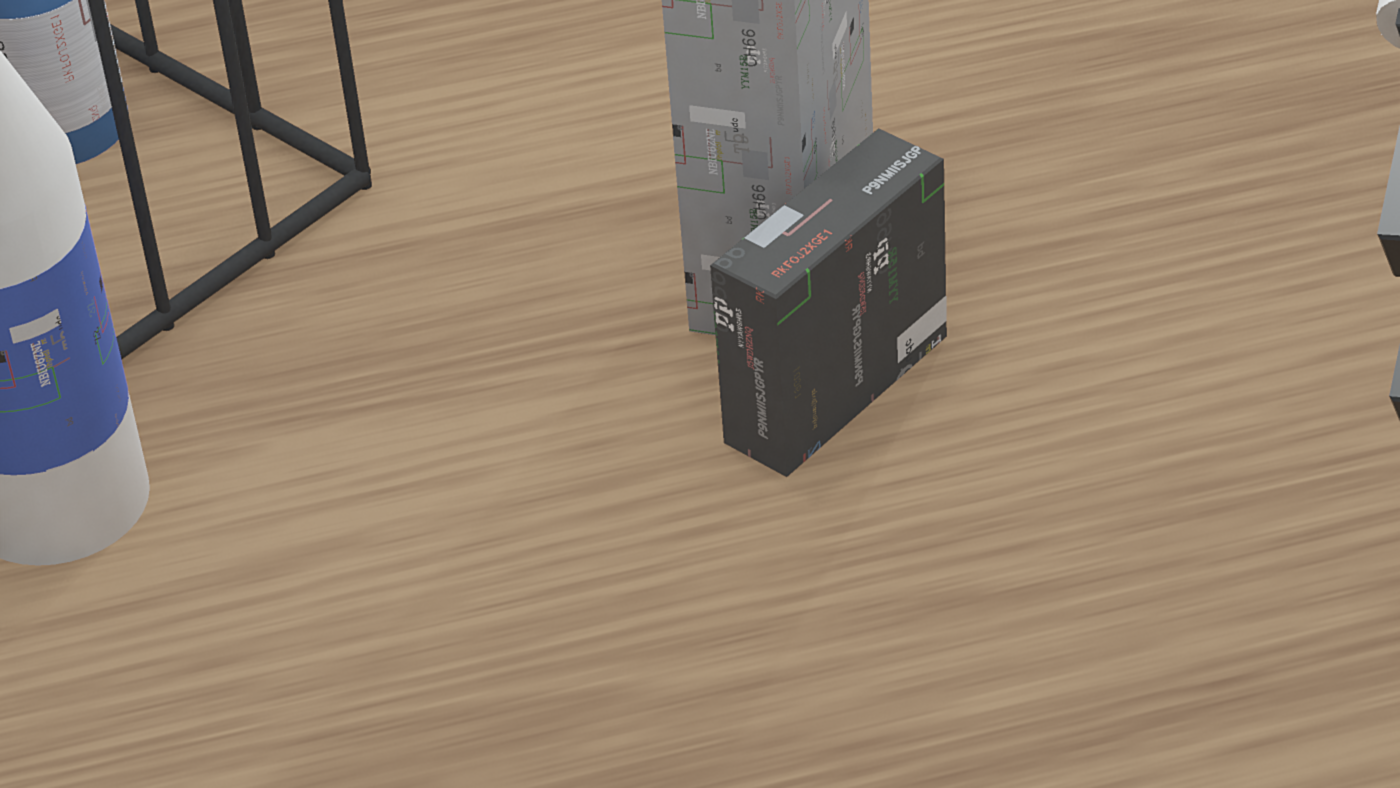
Query: Camera distance of the box near x=830, y=301, in cm? No need to be exact. Leave out the unit.
Result: 109
Query: How far away does pixel x=719, y=243 sit from the point where this was shot, in cm? No need to be exact. Leave out the unit.
Result: 114
Query: At what distance from the camera does pixel x=750, y=280 appear, in cm? No need to be exact. Leave out the unit.
Result: 107
